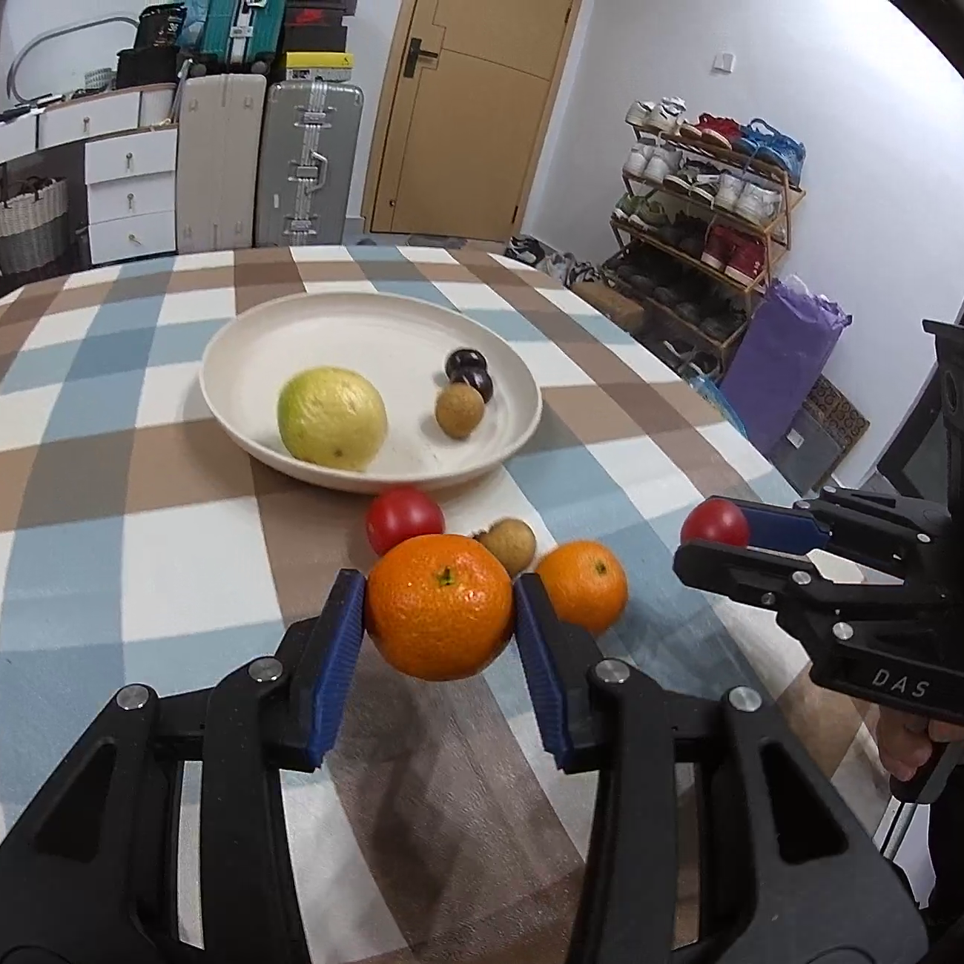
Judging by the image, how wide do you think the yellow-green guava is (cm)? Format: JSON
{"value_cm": 5.9}
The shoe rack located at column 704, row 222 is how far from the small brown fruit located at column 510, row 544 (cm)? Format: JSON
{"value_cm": 201.1}
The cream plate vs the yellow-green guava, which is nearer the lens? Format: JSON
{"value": "yellow-green guava"}
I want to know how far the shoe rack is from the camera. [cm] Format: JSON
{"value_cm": 151.3}
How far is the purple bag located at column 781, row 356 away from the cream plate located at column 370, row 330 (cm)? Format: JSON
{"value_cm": 155.5}
